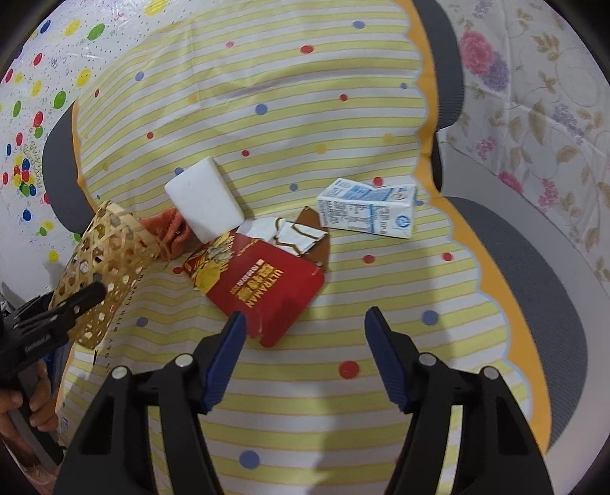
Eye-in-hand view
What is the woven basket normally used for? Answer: Holding or carrying things
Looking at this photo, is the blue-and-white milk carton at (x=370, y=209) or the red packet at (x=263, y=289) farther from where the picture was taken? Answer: The blue-and-white milk carton
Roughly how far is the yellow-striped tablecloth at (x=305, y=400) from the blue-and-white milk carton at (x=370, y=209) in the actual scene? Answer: 7 inches
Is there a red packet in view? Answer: Yes, there is.
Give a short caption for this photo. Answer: Gripper facing assorted items on a striped cloth
